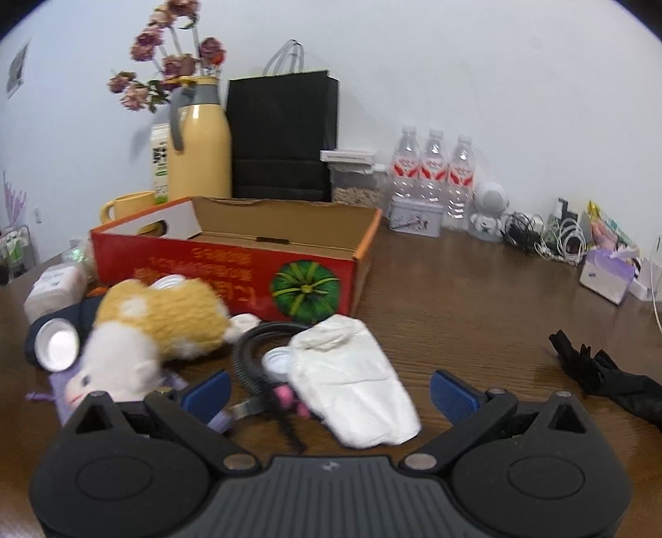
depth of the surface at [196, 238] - 0.486 meters
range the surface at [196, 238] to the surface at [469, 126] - 0.634 meters
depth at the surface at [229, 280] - 0.262 meters
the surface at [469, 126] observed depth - 0.581 meters
